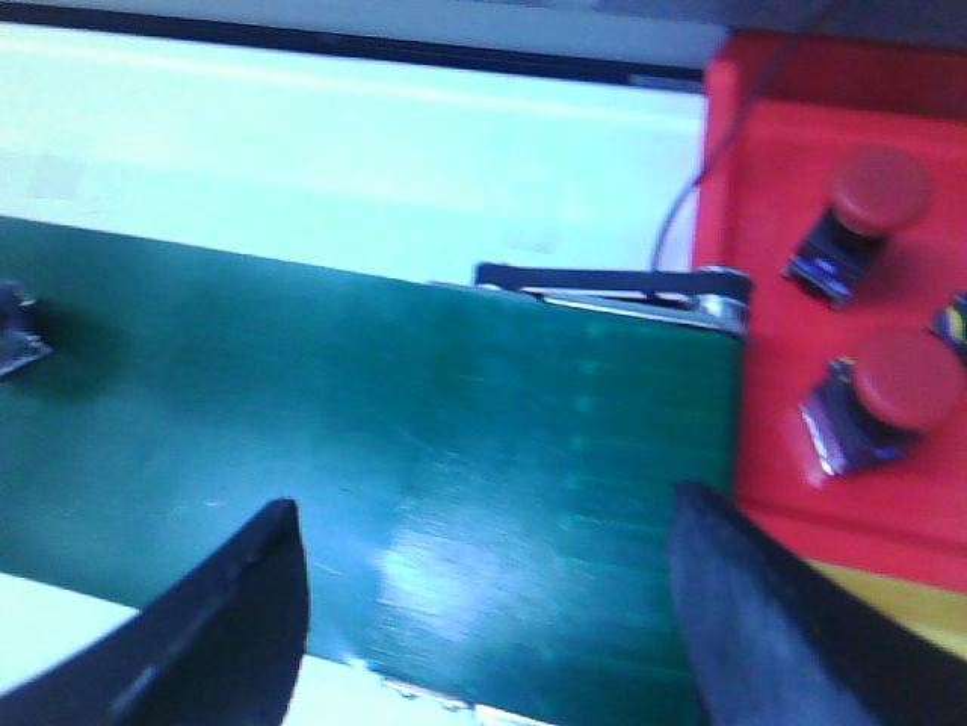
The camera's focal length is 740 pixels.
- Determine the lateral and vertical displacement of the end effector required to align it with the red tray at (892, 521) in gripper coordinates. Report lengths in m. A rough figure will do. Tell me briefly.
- Shift 0.17 m right and 0.11 m down.
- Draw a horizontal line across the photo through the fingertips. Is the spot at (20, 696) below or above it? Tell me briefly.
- In the photo, the spot at (20, 696) is below the fingertips.
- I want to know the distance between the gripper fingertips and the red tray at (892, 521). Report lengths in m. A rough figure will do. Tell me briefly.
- Around 0.27 m to the red tray at (892, 521).
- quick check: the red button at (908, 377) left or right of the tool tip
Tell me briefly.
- Right for the red button at (908, 377).
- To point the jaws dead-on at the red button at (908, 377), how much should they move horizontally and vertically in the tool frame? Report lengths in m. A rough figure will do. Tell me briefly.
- Shift 0.15 m right and 0.03 m down.
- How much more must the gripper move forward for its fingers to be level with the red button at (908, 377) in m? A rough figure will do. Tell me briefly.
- Close to 0.15 m.
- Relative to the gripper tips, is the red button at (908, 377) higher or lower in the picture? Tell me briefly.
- The red button at (908, 377) is higher in the picture.
